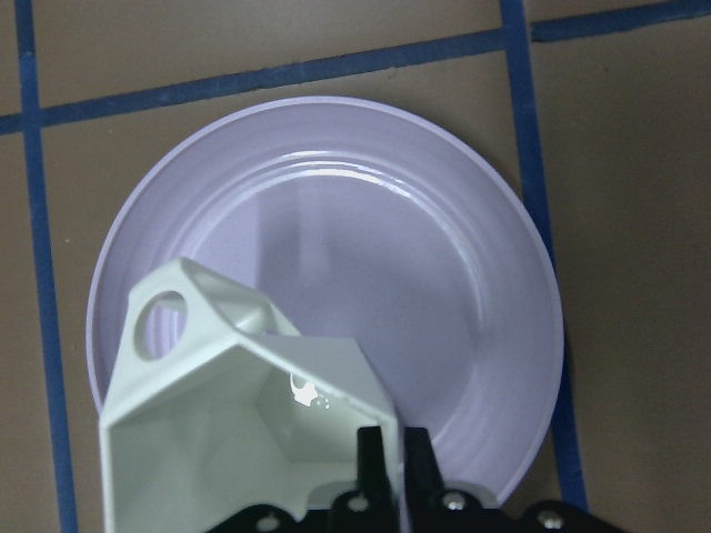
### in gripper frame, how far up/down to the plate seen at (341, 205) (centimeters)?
up by 7.8cm

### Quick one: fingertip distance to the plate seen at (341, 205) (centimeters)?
11.1cm

